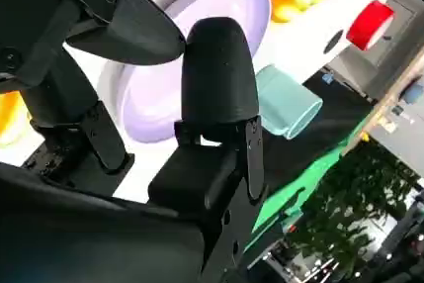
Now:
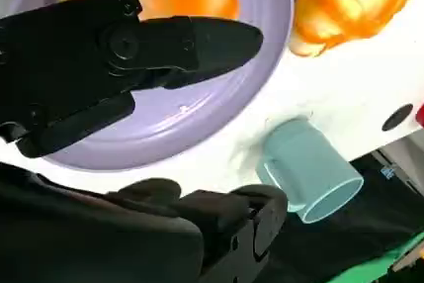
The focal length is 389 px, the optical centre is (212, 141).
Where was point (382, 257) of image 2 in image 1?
[335, 148]
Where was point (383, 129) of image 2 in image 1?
[325, 52]
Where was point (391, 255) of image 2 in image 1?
[341, 145]
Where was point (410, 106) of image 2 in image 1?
[341, 31]
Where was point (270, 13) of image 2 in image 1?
[255, 13]
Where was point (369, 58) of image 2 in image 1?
[311, 11]
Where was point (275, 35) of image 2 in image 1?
[259, 25]
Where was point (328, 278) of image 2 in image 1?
[299, 174]
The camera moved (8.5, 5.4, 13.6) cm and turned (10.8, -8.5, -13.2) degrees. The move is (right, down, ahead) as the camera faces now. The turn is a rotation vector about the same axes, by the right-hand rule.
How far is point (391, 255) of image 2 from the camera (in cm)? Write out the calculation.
Match in image 1: (341, 145)
Lens distortion: small
Without the rotation = (341, 145) rotated by (-10.8, 8.5, 13.2) degrees = (400, 261)
Parallax in x = 400 − 391 = 9 px, too small to triangulate
Depth by eye ≈ 98.1 cm
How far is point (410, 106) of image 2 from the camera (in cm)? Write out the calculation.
Match in image 1: (341, 31)
Lens distortion: small
Without the rotation = (341, 31) rotated by (-10.8, 8.5, 13.2) degrees = (418, 142)
Parallax in y = 142 − 106 = 36 px
Pixels from centre = 142 − 141 = 1 px
Depth = (focal length × move down − pixels from centre × move ahead) ÷ parallax = (389 × 5.4 − 1 × 13.6) ÷ 36 = (2100.6 − 13.6) ÷ 36 = 2087 ÷ 36 = 58.0 cm
